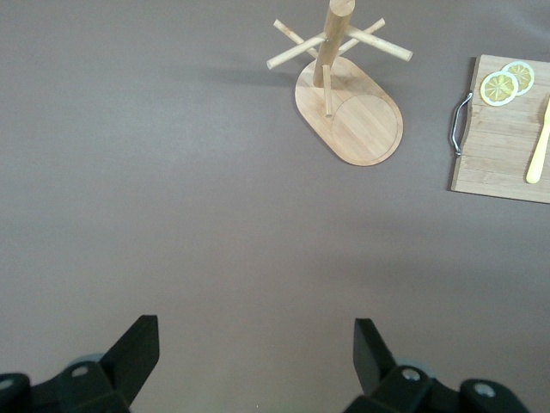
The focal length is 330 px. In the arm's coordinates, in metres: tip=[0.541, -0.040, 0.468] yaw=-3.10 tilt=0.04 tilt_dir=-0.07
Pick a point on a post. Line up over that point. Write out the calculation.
Post: pixel (331, 45)
Spot straight below the gripper: (282, 221)
Error right in the picture ≈ 0.068 m
Error up in the picture ≈ 0.238 m
Picture right, in the arm's axes = (cos(yaw), sin(yaw)) = (cos(-3.10), sin(-3.10)) = (-0.999, -0.042)
Picture up, in the arm's axes = (-sin(yaw), cos(yaw)) = (0.042, -0.999)
Move = error right · picture right + error up · picture up = 0.068 · (-0.999, -0.042) + 0.238 · (0.042, -0.999) = (-0.058, -0.241) m
Target = tip + move = (0.541, -0.040) + (-0.058, -0.241) = (0.483, -0.281) m
Length of the move = √((-0.058)² + (-0.241)²) = 0.248 m
Already lined up (within 0.02 m)? 0.248 ≥ 0.02, so no
